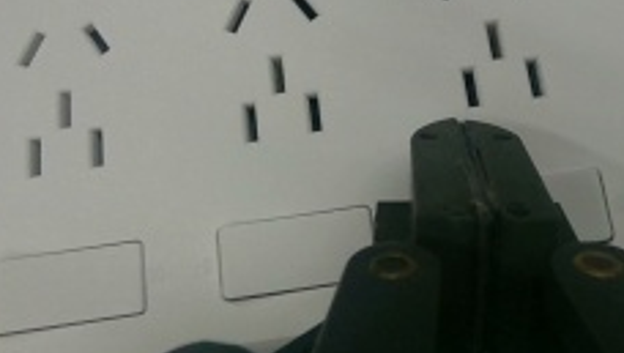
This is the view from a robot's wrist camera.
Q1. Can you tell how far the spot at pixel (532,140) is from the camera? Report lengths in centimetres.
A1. It's roughly 10.8 centimetres from the lens.

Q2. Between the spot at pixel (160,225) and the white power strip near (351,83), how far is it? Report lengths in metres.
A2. Around 0.046 metres, point to point.

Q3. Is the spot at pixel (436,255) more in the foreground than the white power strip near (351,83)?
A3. Yes

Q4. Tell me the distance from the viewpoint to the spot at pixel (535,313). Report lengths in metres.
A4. Looks like 0.073 metres.

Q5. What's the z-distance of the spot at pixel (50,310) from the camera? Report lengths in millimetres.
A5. Looks like 121 millimetres.

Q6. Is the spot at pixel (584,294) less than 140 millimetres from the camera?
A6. Yes

